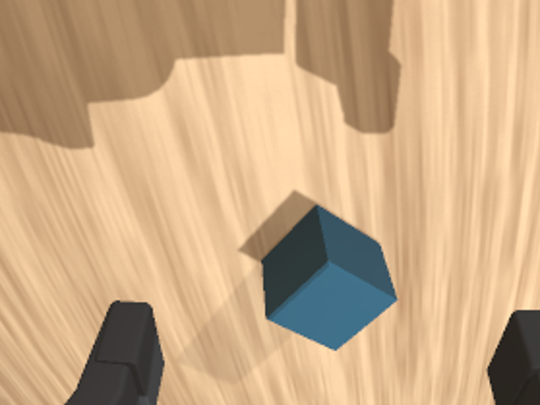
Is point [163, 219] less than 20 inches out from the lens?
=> Yes.
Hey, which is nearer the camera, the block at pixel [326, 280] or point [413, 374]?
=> The block at pixel [326, 280].
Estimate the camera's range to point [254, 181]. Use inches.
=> 8.8 inches.
